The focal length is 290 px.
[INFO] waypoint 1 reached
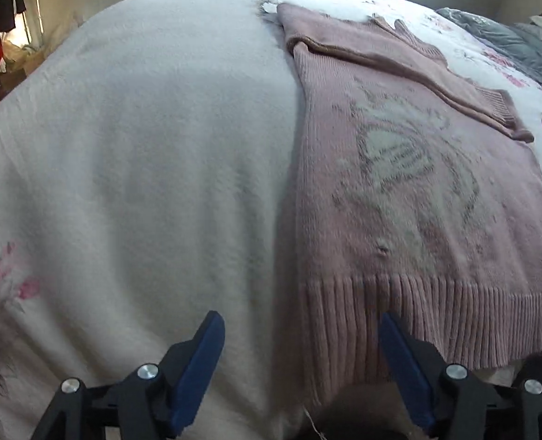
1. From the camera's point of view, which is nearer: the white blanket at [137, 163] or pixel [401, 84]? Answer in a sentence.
Of the two, the white blanket at [137, 163] and pixel [401, 84], the one nearest the camera is the white blanket at [137, 163].
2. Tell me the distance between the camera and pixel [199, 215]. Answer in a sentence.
From the viewpoint of this photo, pixel [199, 215] is 17.7 centimeters away.
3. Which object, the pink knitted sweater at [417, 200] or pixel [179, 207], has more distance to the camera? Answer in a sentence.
Measured from the camera, the farther of the pink knitted sweater at [417, 200] and pixel [179, 207] is the pink knitted sweater at [417, 200].
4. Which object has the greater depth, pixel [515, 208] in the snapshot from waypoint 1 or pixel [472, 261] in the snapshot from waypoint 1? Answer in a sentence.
Given pixel [515, 208] in the snapshot from waypoint 1 and pixel [472, 261] in the snapshot from waypoint 1, the farther one from the lens is pixel [515, 208] in the snapshot from waypoint 1.
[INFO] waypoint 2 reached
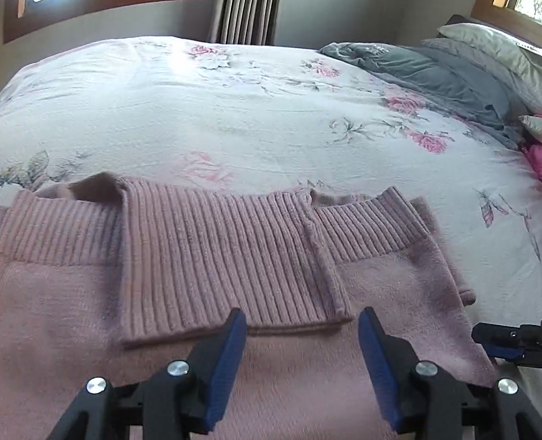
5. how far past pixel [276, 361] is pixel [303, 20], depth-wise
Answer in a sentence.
Compared with pixel [276, 361], pixel [303, 20] is farther from the lens by 124.3 centimeters.
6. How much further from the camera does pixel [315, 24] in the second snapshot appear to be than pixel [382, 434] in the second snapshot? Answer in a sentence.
How much farther pixel [315, 24] in the second snapshot is than pixel [382, 434] in the second snapshot from the camera: 131.8 centimeters.
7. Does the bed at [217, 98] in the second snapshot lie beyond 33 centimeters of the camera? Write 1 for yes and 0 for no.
1
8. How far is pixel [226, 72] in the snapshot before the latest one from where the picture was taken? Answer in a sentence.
Measured from the camera, pixel [226, 72] in the snapshot before the latest one is 25.3 centimeters away.
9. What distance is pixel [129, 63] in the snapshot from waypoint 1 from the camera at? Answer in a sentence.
The image puts pixel [129, 63] in the snapshot from waypoint 1 at a depth of 25.7 centimeters.
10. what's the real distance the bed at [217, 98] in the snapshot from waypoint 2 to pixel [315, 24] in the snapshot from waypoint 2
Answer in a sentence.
The 3D distance between the bed at [217, 98] in the snapshot from waypoint 2 and pixel [315, 24] in the snapshot from waypoint 2 comes to 145.0 centimeters.
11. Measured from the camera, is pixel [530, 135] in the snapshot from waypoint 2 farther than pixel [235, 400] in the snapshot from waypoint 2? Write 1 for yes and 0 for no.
1
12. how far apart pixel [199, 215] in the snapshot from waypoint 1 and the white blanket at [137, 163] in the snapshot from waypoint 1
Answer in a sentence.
Pixel [199, 215] in the snapshot from waypoint 1 and the white blanket at [137, 163] in the snapshot from waypoint 1 sit about 6.3 centimeters from each other.
